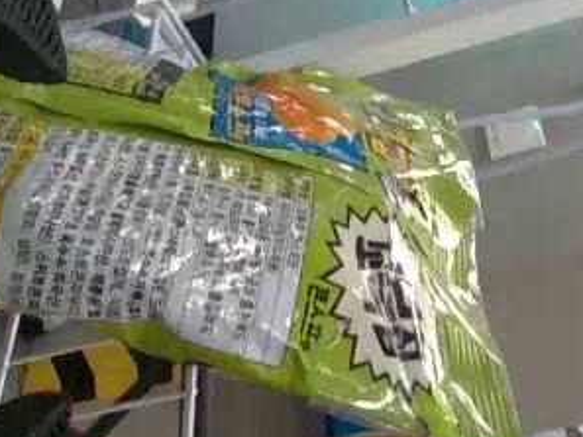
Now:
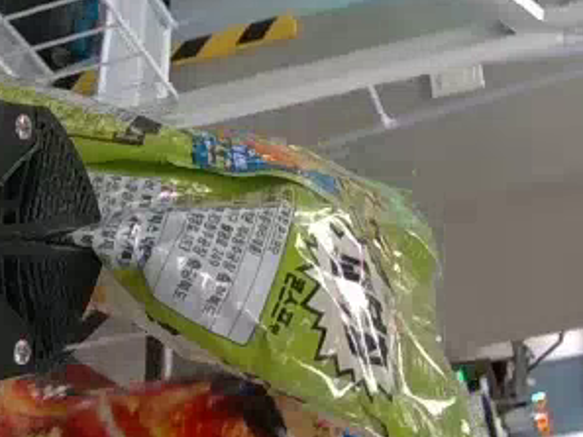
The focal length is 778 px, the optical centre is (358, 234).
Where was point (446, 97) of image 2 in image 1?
[505, 157]
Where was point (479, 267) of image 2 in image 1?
[546, 342]
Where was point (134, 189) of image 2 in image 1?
moved
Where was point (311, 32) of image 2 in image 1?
hidden
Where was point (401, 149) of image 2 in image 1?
hidden
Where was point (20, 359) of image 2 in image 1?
on the gripper
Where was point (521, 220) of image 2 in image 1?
out of view
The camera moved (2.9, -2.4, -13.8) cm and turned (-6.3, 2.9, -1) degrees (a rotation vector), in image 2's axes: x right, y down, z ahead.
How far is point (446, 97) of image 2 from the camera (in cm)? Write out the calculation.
Match in image 1: (505, 157)
Lens distortion: small
Corrected for the turn = (505, 157) rotated by (6.3, -2.9, 1) degrees = (469, 73)
Disparity in y = 73 - 97 = -24 px
Pixels from centre = 73 - 234 = -161 px
Depth = (focal length * move down - pixels from centre * move ahead) / disparity = (778 * (-2.4) - (-161) * (-13.8)) / (-24) = (-1867.2 - 2221.8) / (-24) = -4089 / (-24) = 170.4 cm
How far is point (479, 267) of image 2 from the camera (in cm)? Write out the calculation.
Match in image 1: (546, 342)
Lens distortion: small
Corrected for the turn = (546, 342) rotated by (6.3, -2.9, 1) degrees = (502, 258)
Disparity in x = 502 - 479 = 23 px
Pixels from centre = 502 - 358 = 144 px
Depth = (focal length * move right - pixels from centre * move ahead) / disparity = (778 * 2.9 - 144 * (-13.8)) / 23 = (2256.2 - (-1987.2)) / 23 = 4243.4 / 23 = 184.5 cm
